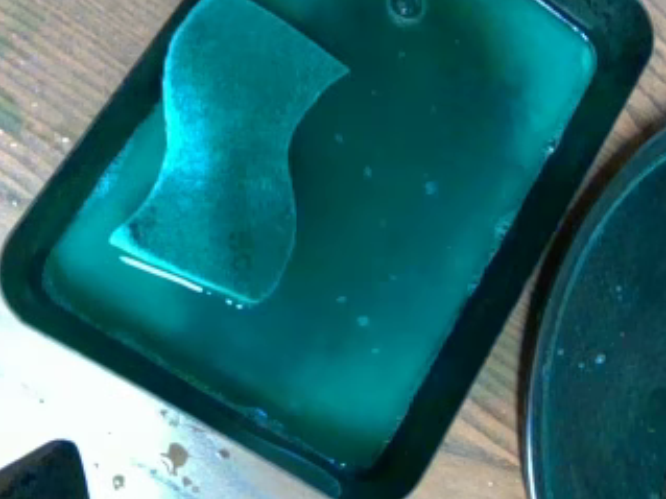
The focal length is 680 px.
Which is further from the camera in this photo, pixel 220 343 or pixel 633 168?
pixel 633 168

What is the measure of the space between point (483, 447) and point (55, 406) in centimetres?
19.5

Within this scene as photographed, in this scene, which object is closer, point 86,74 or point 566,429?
point 86,74

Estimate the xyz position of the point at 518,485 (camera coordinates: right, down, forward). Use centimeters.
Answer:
(9.2, 11.6, 32.9)

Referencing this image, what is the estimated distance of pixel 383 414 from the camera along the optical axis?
0.316m

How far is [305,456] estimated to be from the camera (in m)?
0.307

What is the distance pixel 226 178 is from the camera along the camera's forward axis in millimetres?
276

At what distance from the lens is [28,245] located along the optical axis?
272mm

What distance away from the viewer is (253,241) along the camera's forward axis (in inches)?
11.02

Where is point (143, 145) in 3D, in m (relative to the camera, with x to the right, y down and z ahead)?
(-0.081, -0.045, 0.298)

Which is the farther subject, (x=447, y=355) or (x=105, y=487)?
(x=447, y=355)

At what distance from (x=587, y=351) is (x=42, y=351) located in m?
0.254

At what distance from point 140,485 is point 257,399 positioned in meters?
0.060

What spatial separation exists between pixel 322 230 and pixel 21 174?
0.130 m

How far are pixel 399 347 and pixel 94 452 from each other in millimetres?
140

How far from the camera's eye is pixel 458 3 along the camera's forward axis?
1.097ft

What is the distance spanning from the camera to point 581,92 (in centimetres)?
34.5

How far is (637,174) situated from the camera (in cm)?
34.3

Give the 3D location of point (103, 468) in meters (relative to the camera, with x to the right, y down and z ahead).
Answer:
(-0.096, 0.092, 0.293)

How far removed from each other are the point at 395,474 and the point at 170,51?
0.204m

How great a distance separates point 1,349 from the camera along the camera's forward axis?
0.946ft
